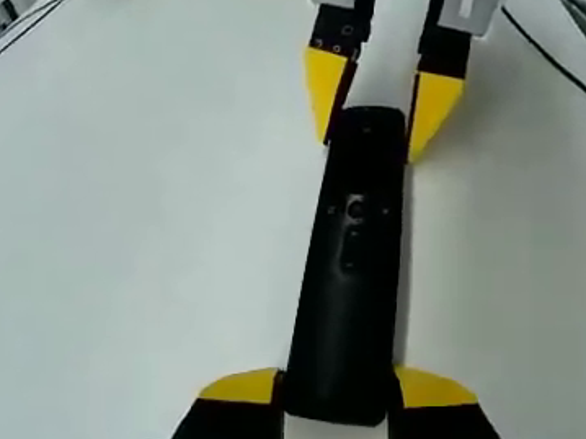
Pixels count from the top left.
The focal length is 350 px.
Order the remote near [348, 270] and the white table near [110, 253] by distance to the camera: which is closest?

The remote.

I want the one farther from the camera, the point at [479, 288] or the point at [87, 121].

The point at [87, 121].

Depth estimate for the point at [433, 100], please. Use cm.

14.4 centimeters.

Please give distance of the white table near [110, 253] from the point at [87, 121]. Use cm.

13.4 centimeters.

